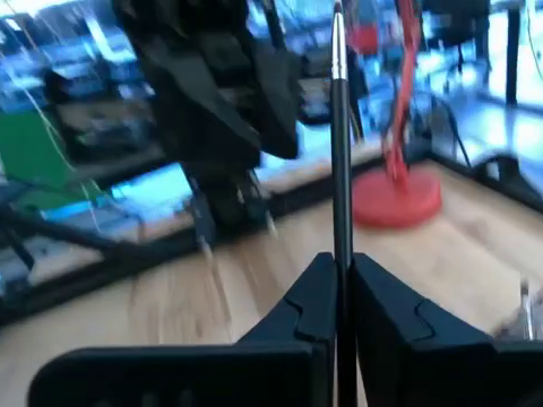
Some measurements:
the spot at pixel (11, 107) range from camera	117 in
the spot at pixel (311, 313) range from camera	3 in
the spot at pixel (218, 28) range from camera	9 in
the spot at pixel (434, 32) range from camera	90 in
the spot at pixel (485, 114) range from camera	108 in
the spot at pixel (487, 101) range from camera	117 in
